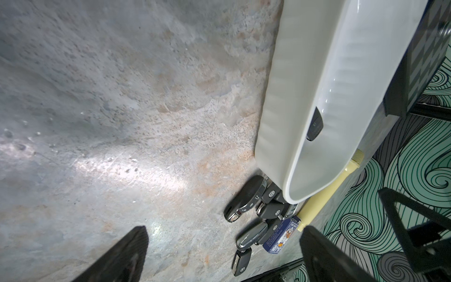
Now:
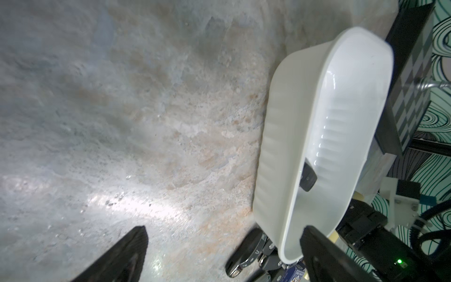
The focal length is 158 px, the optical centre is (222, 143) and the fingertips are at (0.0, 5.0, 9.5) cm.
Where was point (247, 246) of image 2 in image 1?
[247, 191]
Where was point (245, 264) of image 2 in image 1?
[245, 209]
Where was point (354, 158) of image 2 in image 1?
[367, 103]
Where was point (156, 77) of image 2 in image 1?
out of view
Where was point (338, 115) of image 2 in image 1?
[355, 51]
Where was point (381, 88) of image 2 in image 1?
[416, 7]
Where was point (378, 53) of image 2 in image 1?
out of view
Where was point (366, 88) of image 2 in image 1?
[397, 9]
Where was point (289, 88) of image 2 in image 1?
out of view
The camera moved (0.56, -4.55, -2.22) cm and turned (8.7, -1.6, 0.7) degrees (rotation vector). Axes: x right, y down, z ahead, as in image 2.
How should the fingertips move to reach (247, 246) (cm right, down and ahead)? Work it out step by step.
Same point in image 1: (247, 191)
Lens distortion: small, but non-square pixels can throw off triangulation
Depth ≈ 23.5 cm
Right of the camera ≈ 3.6 cm
Down from the camera ≈ 14.3 cm
Offset = (right, down, depth) - fingertips = (3.6, 14.3, 23.5) - (0.0, 5.0, 9.5) = (3.6, 9.3, 14.0) cm
If I closed now, would that point be between the fingertips? no
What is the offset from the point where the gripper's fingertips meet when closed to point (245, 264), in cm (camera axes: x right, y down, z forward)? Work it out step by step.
Same point in image 1: (245, 209)
Lens distortion: small, but non-square pixels can throw off triangulation
Depth ≈ 23.5 cm
Right of the camera ≈ 3.4 cm
Down from the camera ≈ 16.9 cm
Offset = (right, down, depth) - fingertips = (3.4, 16.9, 23.5) - (0.0, 5.0, 9.5) = (3.4, 11.9, 14.0) cm
If I closed now, would that point be between the fingertips? no
